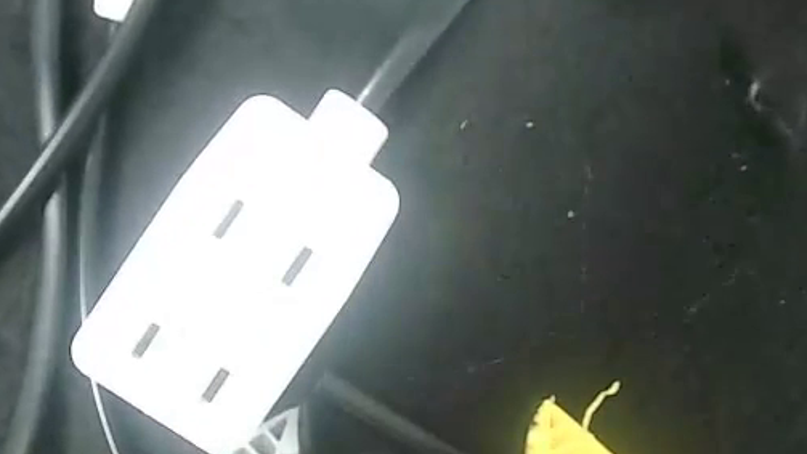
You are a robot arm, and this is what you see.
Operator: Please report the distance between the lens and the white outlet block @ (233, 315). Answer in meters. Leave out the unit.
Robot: 0.109
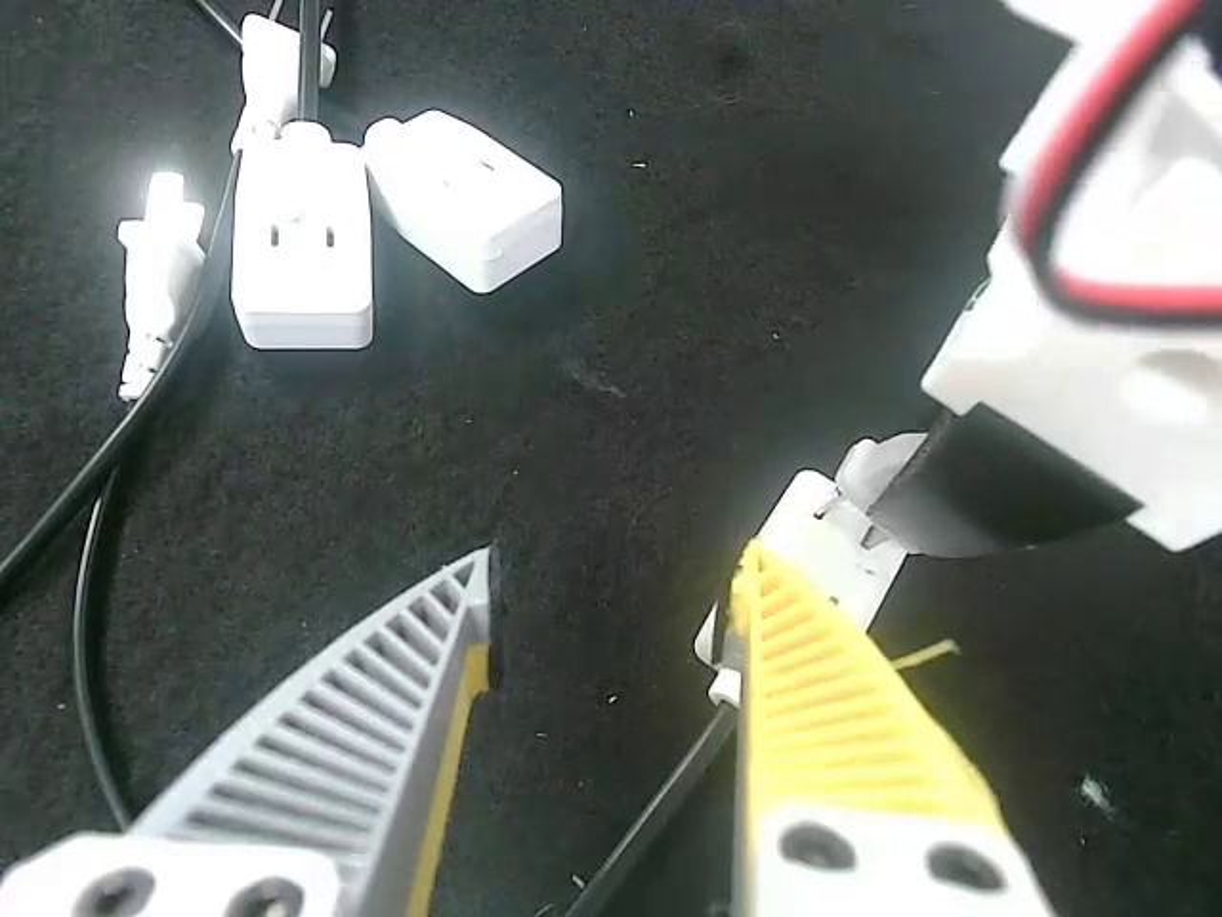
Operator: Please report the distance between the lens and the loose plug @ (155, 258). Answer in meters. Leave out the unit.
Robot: 0.202
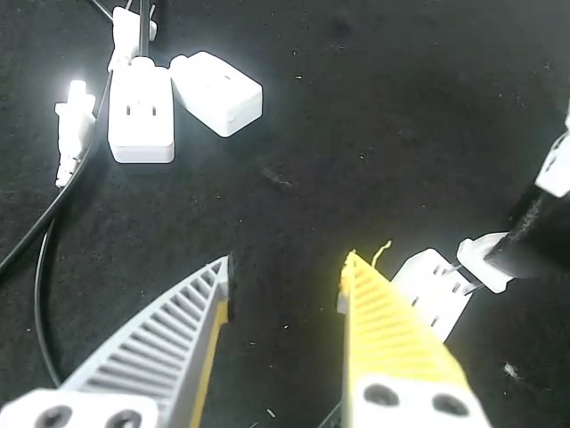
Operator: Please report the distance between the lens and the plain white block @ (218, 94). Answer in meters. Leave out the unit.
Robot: 0.216
